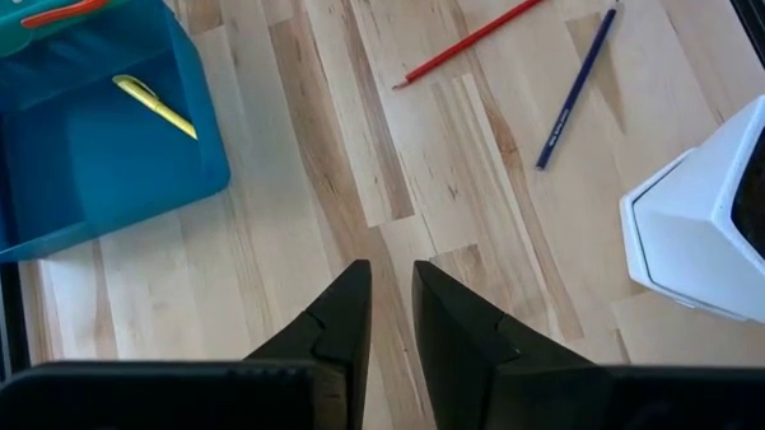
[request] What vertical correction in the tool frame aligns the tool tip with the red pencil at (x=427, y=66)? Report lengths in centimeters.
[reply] Shift 5.0 cm up.
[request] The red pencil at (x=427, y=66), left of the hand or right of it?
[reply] Should be right.
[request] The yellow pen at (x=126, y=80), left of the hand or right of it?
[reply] Should be left.
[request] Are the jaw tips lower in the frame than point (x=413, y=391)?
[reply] No.
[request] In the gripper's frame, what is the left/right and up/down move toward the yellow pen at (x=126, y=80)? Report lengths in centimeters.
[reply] Move the gripper 25.5 cm left and 3.6 cm up.
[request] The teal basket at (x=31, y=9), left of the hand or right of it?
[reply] Should be left.
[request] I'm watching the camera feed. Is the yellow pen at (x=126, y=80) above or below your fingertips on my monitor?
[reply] In the camera image, the yellow pen at (x=126, y=80) is above the fingertips.
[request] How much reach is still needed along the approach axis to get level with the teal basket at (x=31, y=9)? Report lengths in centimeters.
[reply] The teal basket at (x=31, y=9): 28.3 cm.
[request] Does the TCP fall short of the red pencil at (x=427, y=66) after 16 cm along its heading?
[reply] yes
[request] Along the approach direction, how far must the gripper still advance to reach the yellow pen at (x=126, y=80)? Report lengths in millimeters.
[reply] 350 mm along the approach axis.
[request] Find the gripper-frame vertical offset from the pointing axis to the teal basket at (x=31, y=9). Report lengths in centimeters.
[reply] Go 9.7 cm up.
